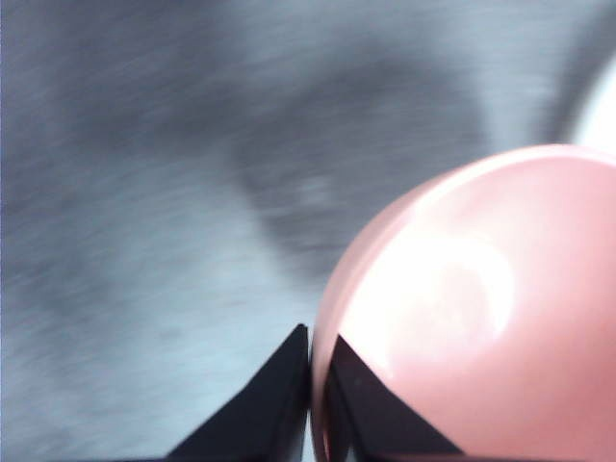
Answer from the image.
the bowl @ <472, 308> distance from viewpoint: 162 mm.
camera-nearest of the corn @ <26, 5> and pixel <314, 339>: Not in view.
